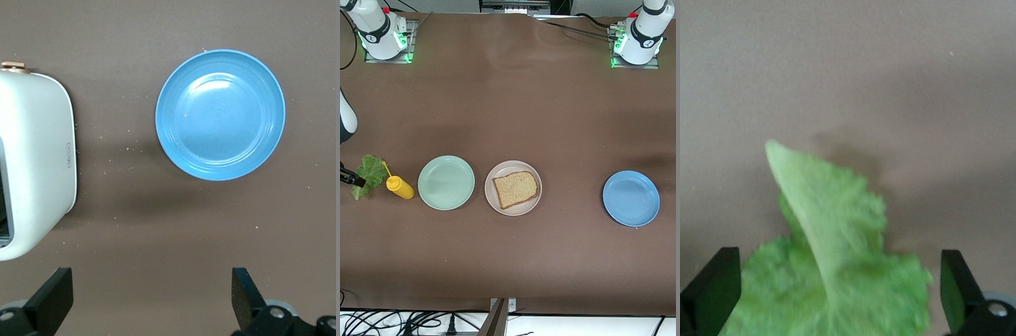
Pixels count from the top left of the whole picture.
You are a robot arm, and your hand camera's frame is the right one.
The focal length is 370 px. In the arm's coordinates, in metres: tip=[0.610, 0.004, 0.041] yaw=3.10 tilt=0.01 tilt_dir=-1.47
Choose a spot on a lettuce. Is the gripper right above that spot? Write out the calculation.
Lettuce: pixel (833, 276)
Going straight down, the gripper lands at: (845, 244)
Gap right in the image ~ -0.007 m
Gap up in the image ~ -0.018 m
Image right, in the arm's axes = (cos(yaw), sin(yaw)) = (cos(3.10), sin(3.10)) = (-0.999, 0.042)
Image up, in the arm's axes = (-sin(yaw), cos(yaw)) = (-0.042, -0.999)
Move = gap right * image right + gap up * image up = -0.007 * (-0.999, 0.042) + (-0.018) * (-0.042, -0.999) = (0.008, 0.018) m
Goal = tip + move = (0.610, 0.004) + (0.008, 0.018) = (0.618, 0.022) m
Distance to move = sqrt(0.008**2 + 0.018**2) = 0.01970 m
Lined up (within 0.02 m)? 0.01970 < 0.02, so yes
